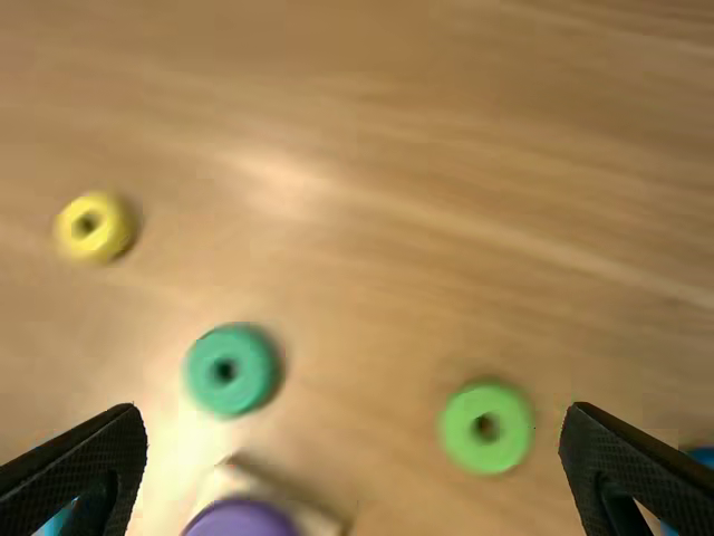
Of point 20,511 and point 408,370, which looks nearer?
point 20,511

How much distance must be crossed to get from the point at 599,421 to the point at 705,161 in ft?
0.98

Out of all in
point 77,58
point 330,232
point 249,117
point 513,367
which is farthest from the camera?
point 77,58

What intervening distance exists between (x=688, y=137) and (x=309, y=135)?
0.856ft

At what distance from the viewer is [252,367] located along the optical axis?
0.27 meters

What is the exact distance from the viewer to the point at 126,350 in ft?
0.99

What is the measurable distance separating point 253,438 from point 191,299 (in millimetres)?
104

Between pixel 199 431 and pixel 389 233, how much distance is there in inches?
7.24

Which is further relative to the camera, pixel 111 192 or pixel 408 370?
pixel 111 192

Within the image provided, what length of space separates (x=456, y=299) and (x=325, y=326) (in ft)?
0.29

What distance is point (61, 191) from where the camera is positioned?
1.081 feet

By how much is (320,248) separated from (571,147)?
7.35 inches

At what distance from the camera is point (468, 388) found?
272mm

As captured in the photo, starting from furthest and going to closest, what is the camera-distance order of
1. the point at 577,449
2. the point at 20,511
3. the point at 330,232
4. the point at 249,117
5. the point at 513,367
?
the point at 249,117, the point at 330,232, the point at 513,367, the point at 577,449, the point at 20,511

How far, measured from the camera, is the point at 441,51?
31.9cm

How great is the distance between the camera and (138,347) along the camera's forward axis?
0.30m

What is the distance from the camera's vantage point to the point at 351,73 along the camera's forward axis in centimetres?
32.3

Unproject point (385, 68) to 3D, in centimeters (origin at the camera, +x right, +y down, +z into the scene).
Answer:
(2.6, -15.0, 32.1)

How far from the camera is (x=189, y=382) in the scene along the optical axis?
0.27 metres

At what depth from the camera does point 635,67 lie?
0.30m

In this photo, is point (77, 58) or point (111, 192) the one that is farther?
point (77, 58)

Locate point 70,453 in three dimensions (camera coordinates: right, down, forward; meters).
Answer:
(-0.047, 0.031, 0.072)

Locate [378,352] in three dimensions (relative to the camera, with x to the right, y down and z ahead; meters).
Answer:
(0.019, 0.054, 0.284)
